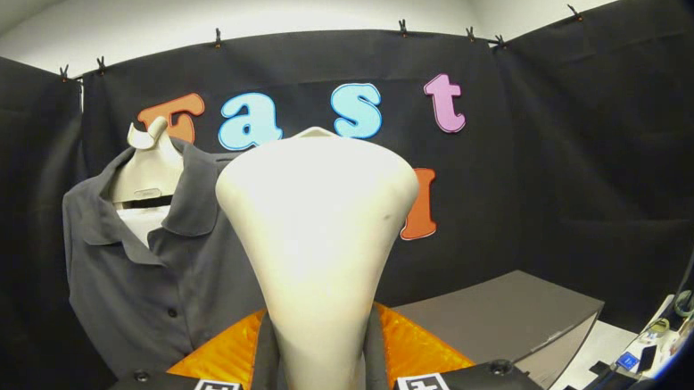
Report the depth value at the cream garment steamer seen at (x=319, y=237).
1) 5 inches
2) 10 inches
=> 1) 5 inches
How far away from the viewer does the spot at pixel (x=539, y=190) sit?
1) 43 inches
2) 25 inches
=> 1) 43 inches
what is distance of the spot at pixel (x=523, y=151) to the camera
1) 27 inches
2) 45 inches
=> 2) 45 inches
Which is closer: the spot at pixel (x=254, y=133), the spot at pixel (x=463, y=153)?
1) the spot at pixel (x=254, y=133)
2) the spot at pixel (x=463, y=153)
=> 1) the spot at pixel (x=254, y=133)
Compute the depth of the spot at pixel (x=251, y=84) in camera coordinates.
1) 12 inches
2) 62 inches
3) 35 inches
4) 20 inches
=> 3) 35 inches
Compared with the spot at pixel (x=425, y=186), is the spot at pixel (x=190, y=139) farther from the camera?
1) Yes
2) No
=> 2) No
